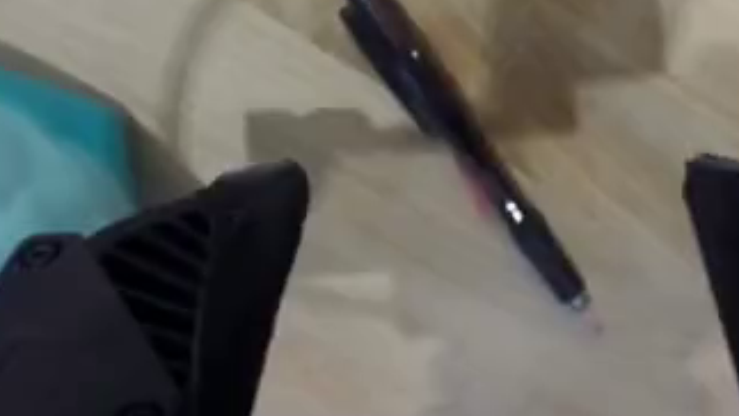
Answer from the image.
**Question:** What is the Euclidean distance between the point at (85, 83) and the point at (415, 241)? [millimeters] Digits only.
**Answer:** 113

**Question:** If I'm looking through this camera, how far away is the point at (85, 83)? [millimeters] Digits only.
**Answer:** 268

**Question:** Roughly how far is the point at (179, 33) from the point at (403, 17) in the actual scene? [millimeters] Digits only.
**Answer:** 68

